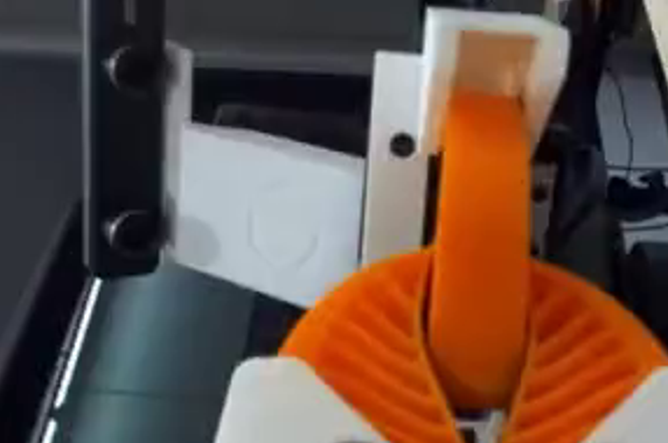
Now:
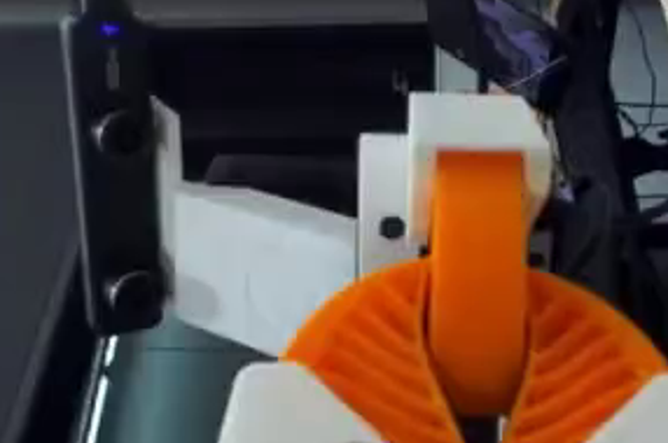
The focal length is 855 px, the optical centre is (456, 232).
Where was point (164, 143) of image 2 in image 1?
[175, 82]
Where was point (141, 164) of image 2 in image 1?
[150, 100]
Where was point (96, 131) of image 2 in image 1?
[109, 64]
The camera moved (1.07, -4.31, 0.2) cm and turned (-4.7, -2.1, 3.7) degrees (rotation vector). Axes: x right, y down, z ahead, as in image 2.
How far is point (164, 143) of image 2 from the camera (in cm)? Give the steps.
Match in image 1: (175, 82)
Lens distortion: small
Corrected for the turn = (175, 82) rotated by (4.7, 2.1, -3.7) degrees = (194, 28)
Disparity in y = 28 - 143 = -115 px
Pixels from centre = 28 - 232 = -204 px
Depth = (focal length * move down - pixels from centre * move ahead) / disparity = (855 * (-4.31) - (-204) * 0.2) / (-115) = (-3685.05 - (-40.8)) / (-115) = -3644.25 / (-115) = 31.7 cm
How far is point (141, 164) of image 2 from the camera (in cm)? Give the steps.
Match in image 1: (150, 100)
Lens distortion: small
Corrected for the turn = (150, 100) rotated by (4.7, 2.1, -3.7) degrees = (170, 49)
Disparity in y = 49 - 164 = -115 px
Pixels from centre = 49 - 232 = -183 px
Depth = (focal length * move down - pixels from centre * move ahead) / disparity = (855 * (-4.31) - (-183) * 0.2) / (-115) = (-3685.05 - (-36.6)) / (-115) = -3648.45 / (-115) = 31.7 cm
